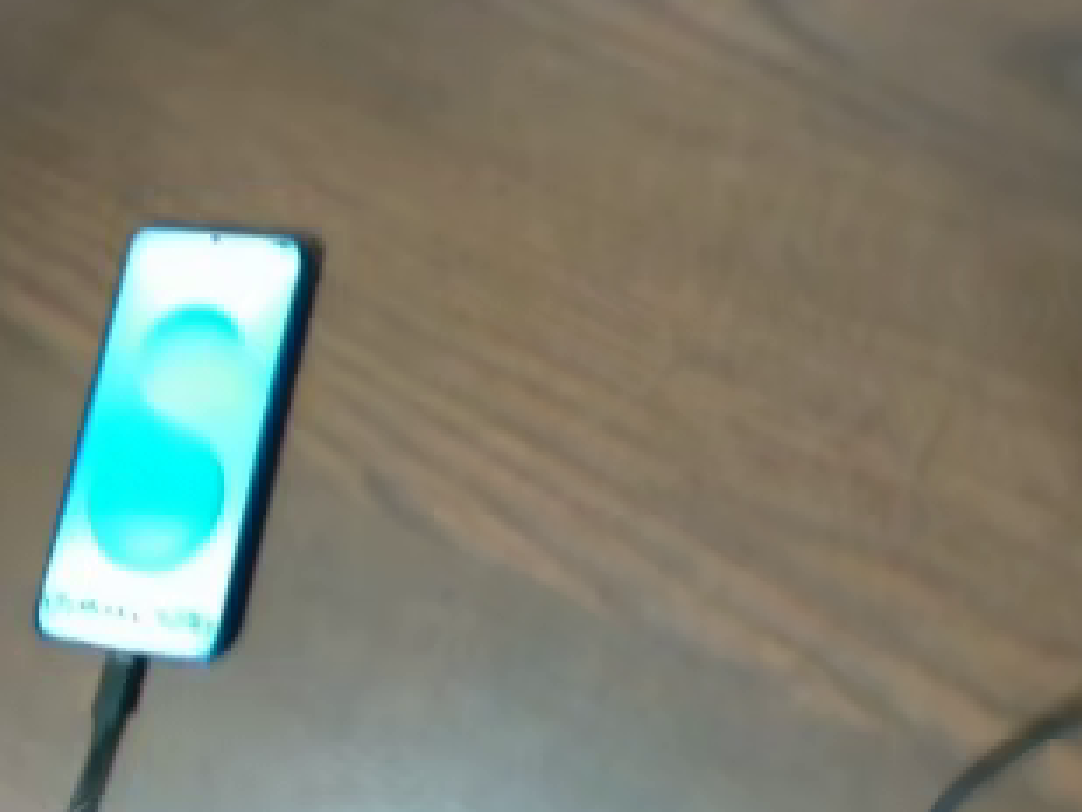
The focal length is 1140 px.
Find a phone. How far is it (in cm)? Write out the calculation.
Pixel: (162, 505)
Edges: (130, 652), (223, 231)
Apparent size = √((223 − 130)² + (652 − 231)²) = 431 px
Physical size ≈ 15.8 cm
Depth = focal length × physical size ÷ apparent size = 1140 × 15.8 ÷ 431 = 41.8 cm
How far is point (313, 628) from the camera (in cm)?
39.8
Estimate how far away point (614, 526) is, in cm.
39.2
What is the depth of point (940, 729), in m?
0.363
